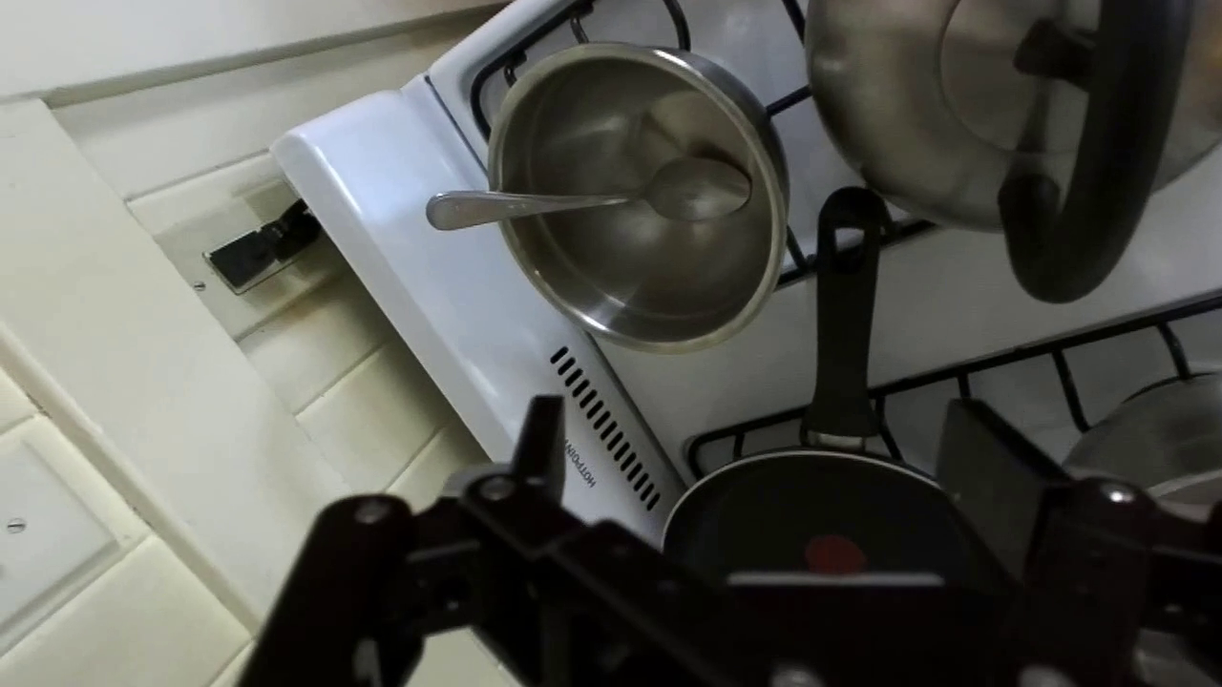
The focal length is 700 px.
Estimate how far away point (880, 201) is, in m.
0.346
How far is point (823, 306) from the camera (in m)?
0.371
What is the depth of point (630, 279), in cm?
43.9
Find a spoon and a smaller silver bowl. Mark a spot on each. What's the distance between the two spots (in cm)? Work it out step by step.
Spoon: pixel (702, 189), depth: about 43.0 cm
Smaller silver bowl: pixel (660, 315), depth: about 41.7 cm
Gap across the image: about 8.2 cm
Depth gap = 43.0 - 41.7 = 1.3 cm
Distance = sqrt(gap across the image^2 + depth gap^2) = sqrt(8.2^2 + 1.3^2) = 8.3 cm
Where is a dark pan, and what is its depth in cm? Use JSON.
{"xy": [764, 505], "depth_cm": 52.0}
